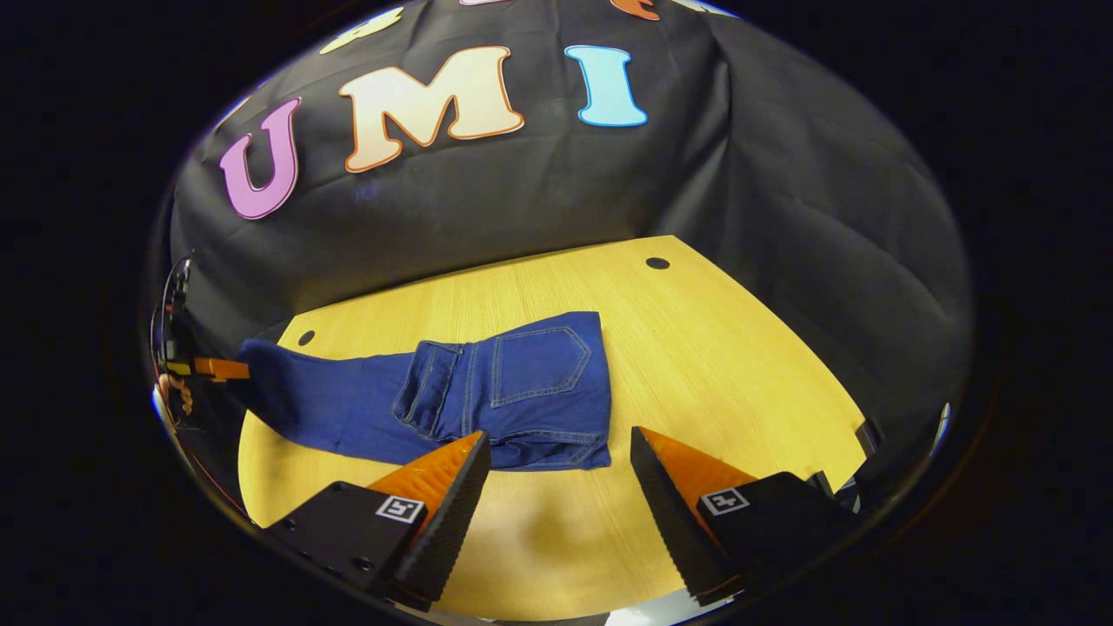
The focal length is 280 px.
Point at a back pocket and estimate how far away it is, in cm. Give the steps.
Location: (539, 362)
Edge pixels: (492, 372), (590, 351)
Apparent size = sqrt((590 - 492)^2 + (372 - 351)^2) = 100 px
True size ≈ 12.2 cm
Depth = focal length * true size / apparent size = 280 * 12.2 / 100 = 34.2 cm
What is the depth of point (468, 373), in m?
0.33
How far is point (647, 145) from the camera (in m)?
0.52
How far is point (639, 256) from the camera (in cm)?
62.5
